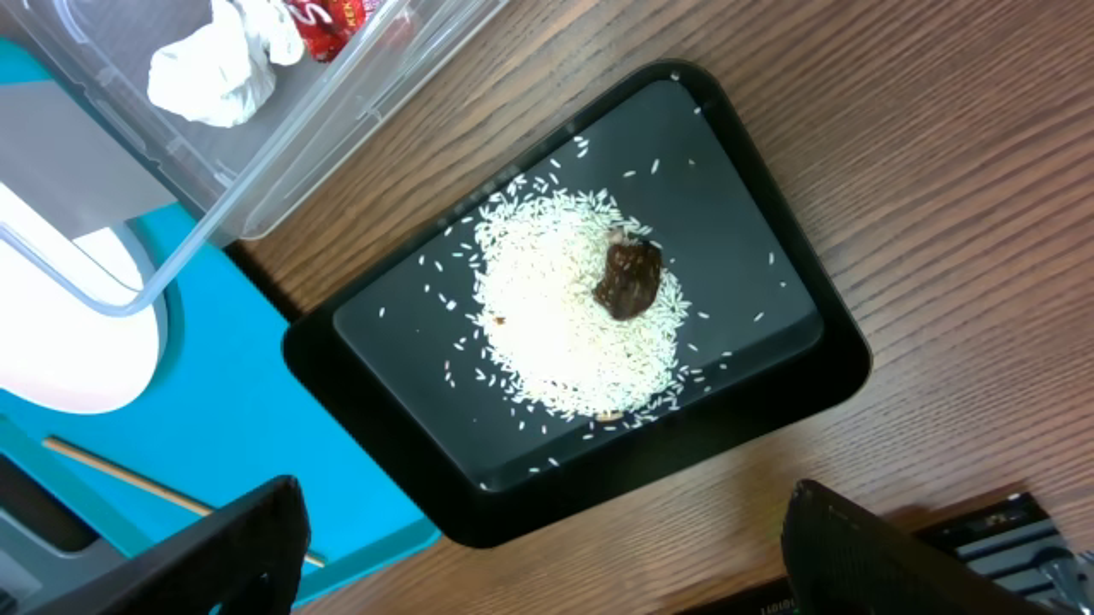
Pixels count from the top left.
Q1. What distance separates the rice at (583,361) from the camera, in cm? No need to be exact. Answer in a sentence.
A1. The distance from the camera to the rice at (583,361) is 33cm.

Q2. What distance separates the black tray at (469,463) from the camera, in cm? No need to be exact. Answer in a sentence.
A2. The distance from the camera to the black tray at (469,463) is 38cm.

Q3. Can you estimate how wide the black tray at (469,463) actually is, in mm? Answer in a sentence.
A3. For the black tray at (469,463), the width is 194mm.

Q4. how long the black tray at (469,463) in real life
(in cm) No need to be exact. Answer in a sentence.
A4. Physically, the black tray at (469,463) is about 27cm in length.

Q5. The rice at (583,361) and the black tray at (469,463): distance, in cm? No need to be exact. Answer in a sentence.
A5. distance from the rice at (583,361) to the black tray at (469,463) is roughly 12cm

